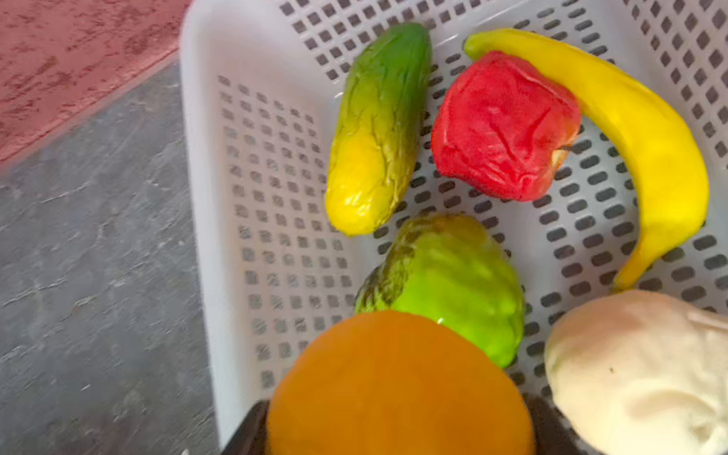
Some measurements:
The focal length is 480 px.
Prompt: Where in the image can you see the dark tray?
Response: not found

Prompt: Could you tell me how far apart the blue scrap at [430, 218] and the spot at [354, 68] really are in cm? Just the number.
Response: not in the image

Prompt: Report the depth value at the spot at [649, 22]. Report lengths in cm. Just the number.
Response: 23.8

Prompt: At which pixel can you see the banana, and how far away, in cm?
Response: [638, 134], 22.2 centimeters

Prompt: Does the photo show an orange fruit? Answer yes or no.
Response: yes

